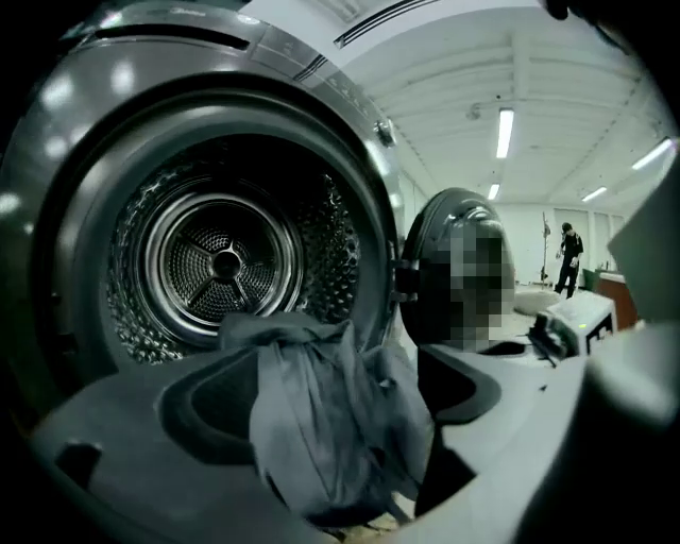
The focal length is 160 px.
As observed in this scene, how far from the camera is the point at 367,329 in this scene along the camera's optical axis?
313 millimetres

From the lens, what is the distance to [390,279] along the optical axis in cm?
31.6

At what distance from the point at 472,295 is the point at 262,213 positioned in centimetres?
66.9

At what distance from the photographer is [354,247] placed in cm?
47.2

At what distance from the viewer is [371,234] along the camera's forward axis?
28.6 cm

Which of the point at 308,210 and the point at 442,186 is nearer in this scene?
the point at 308,210

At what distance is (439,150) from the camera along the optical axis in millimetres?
2345

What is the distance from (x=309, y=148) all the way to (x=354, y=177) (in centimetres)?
8.3

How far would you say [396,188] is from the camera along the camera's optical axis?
30.4cm

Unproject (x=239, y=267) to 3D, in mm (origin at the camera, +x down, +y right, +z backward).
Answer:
(-12, -355, -518)

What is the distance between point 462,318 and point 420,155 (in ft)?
12.15

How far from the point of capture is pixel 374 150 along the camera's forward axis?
0.717ft

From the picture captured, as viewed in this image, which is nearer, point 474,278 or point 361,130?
point 361,130

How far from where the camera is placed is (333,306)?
20.64 inches

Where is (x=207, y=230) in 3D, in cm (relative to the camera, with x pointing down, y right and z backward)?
(-13.3, -43.2, -43.2)

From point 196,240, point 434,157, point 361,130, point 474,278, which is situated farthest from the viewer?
point 434,157

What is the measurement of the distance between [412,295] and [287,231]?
51.2 centimetres
